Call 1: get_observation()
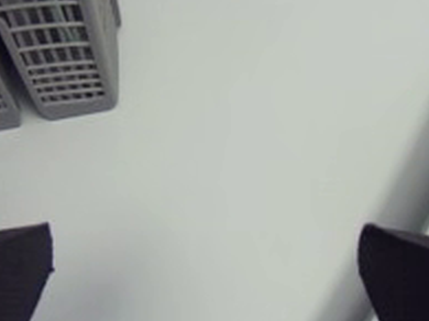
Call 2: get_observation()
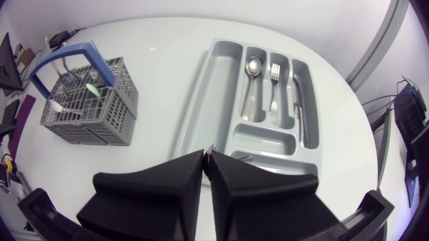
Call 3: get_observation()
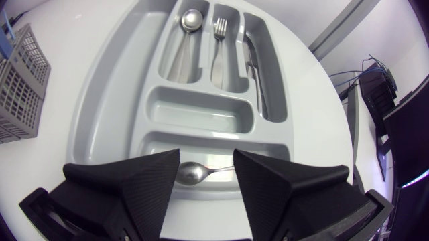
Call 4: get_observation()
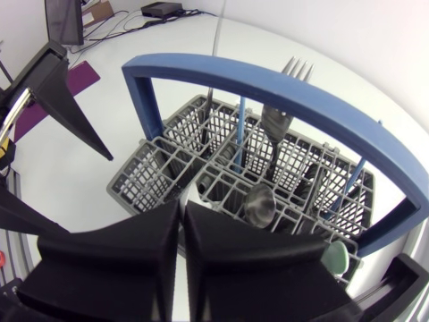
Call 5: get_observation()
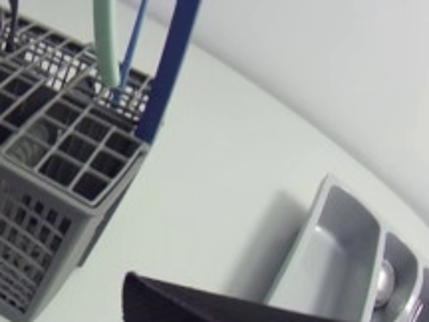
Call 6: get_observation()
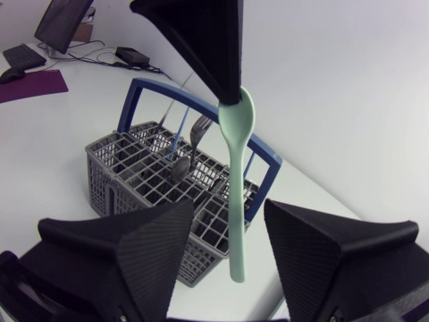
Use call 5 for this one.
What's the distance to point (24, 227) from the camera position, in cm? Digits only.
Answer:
20
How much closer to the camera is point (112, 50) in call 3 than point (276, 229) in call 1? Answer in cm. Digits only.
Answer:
9
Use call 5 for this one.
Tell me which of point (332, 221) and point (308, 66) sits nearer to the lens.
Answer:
point (332, 221)
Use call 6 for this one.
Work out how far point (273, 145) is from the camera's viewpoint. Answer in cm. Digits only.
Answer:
77
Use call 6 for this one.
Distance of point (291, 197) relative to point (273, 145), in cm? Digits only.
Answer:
28
